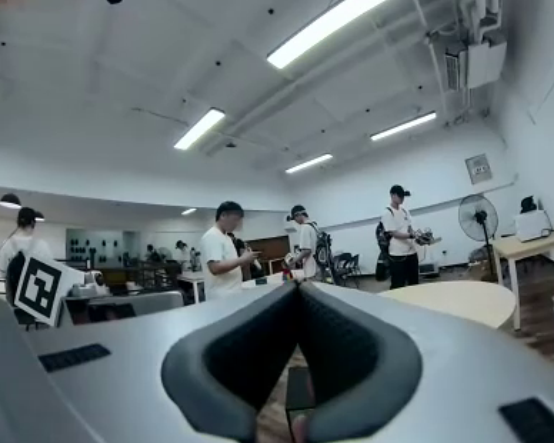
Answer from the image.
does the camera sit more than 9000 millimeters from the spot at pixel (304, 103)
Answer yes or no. no
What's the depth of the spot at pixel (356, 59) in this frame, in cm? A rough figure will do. 256 centimeters, roughly.
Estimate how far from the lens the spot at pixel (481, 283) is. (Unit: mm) 1159 millimeters or so.
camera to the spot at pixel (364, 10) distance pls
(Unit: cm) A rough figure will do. Looks like 121 centimeters.
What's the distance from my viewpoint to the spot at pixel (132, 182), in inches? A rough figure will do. 158 inches.
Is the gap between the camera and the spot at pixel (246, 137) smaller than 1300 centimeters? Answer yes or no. yes
